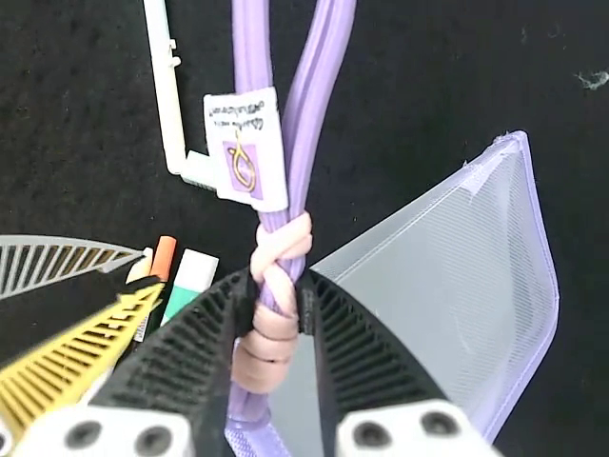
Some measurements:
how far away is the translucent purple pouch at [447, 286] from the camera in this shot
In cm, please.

25.4 centimeters

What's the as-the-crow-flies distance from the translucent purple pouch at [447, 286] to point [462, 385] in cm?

5.6 centimeters

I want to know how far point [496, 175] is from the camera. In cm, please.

28.0 centimeters

